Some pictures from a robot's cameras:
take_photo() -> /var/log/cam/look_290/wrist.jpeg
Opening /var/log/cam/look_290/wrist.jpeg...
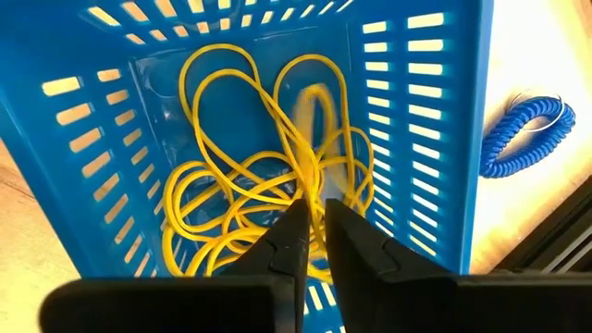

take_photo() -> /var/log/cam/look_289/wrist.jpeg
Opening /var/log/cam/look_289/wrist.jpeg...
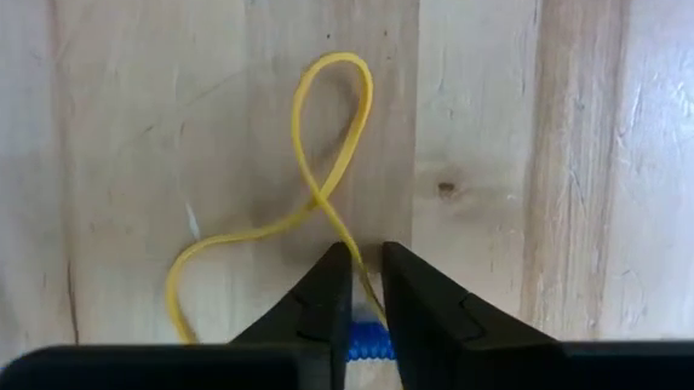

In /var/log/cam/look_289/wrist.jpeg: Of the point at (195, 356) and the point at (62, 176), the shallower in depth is the point at (195, 356).
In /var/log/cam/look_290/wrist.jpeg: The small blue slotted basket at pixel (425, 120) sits 103 millimetres from the camera.
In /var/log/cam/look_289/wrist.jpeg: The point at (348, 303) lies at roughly 84 millimetres from the camera.
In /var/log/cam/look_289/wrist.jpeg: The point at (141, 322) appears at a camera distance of 104 millimetres.
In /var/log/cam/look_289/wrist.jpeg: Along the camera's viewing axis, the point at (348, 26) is 95 millimetres out.
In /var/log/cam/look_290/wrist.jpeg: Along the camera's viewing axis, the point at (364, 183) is 144 millimetres out.
